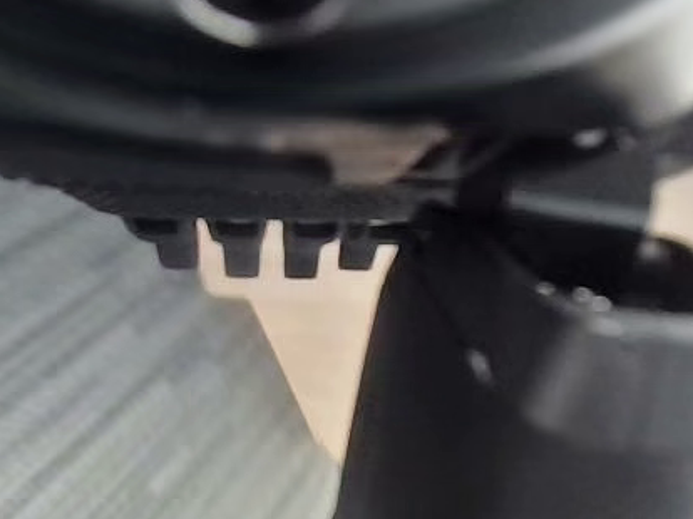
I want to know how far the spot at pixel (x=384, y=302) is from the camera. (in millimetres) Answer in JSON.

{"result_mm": 66}

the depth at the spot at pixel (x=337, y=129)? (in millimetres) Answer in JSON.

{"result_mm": 55}

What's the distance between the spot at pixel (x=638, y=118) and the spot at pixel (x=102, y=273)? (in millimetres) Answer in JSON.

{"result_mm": 729}

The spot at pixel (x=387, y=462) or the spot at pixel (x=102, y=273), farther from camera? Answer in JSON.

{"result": "spot at pixel (x=102, y=273)"}

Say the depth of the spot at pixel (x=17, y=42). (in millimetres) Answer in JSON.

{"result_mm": 45}

